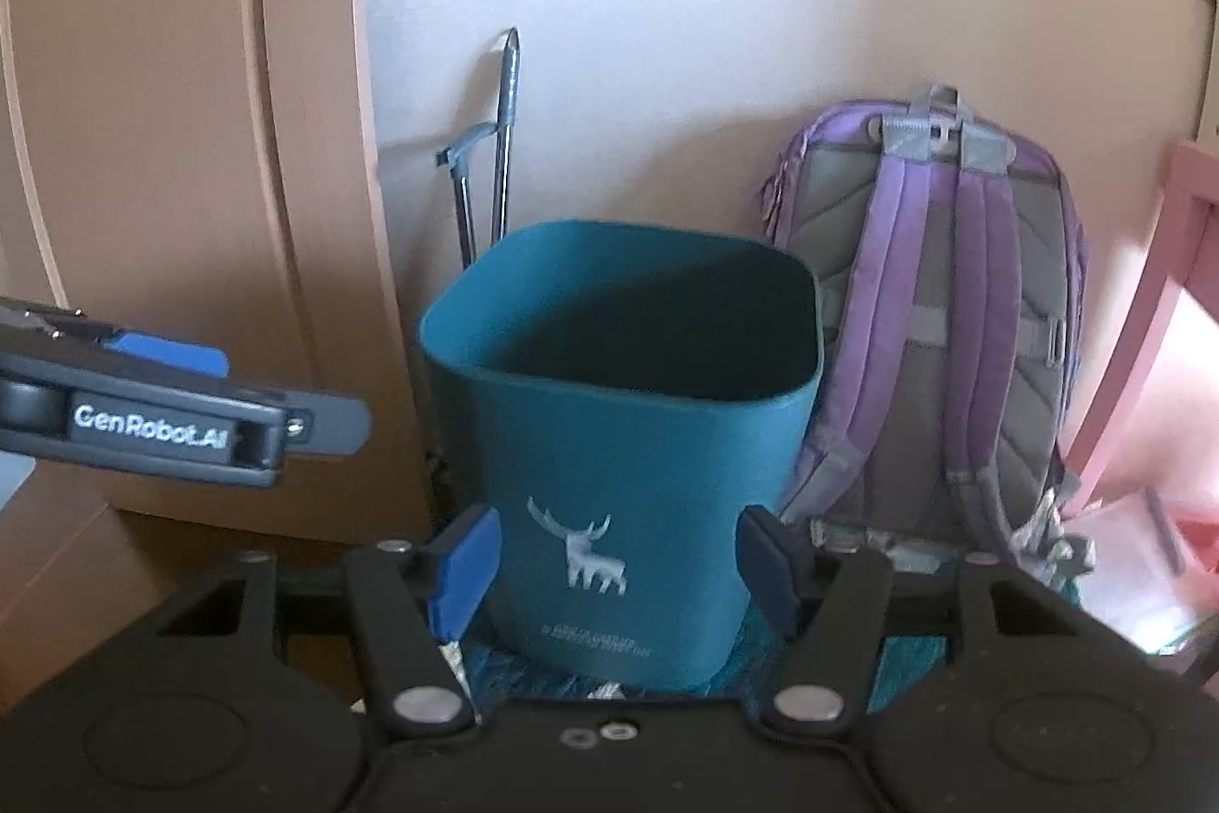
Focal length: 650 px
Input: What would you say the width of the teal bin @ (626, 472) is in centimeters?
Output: 19 cm
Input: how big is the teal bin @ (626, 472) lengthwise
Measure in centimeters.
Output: 34 cm
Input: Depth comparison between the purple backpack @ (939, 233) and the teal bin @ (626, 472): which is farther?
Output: the purple backpack
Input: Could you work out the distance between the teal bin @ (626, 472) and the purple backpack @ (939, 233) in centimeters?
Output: 41 cm
